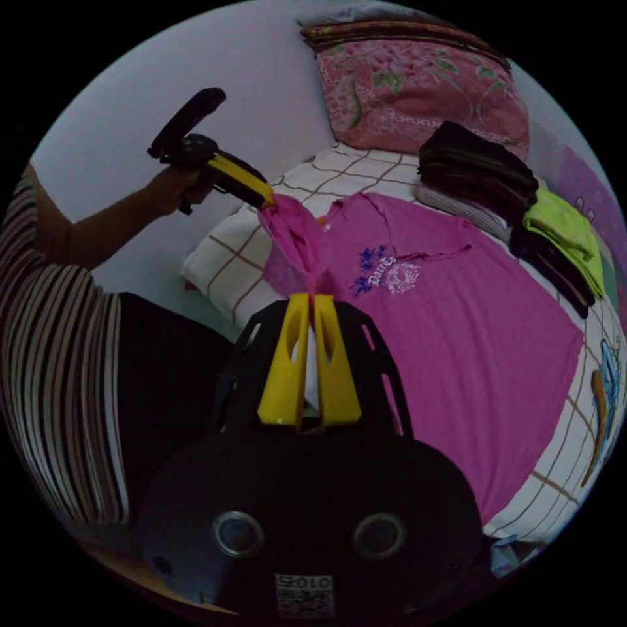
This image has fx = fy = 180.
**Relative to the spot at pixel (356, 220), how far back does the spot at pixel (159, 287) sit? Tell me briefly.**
Something like 15.6 cm.

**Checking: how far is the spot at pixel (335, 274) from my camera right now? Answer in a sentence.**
The camera is 50.8 cm from the spot at pixel (335, 274).

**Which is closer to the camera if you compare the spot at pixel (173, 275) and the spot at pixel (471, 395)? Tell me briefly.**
The spot at pixel (471, 395).

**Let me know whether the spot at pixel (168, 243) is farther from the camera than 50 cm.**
yes

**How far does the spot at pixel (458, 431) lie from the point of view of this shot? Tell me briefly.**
Close to 28.1 cm.

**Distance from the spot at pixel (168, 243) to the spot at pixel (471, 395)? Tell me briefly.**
Straight line: 119.9 cm.

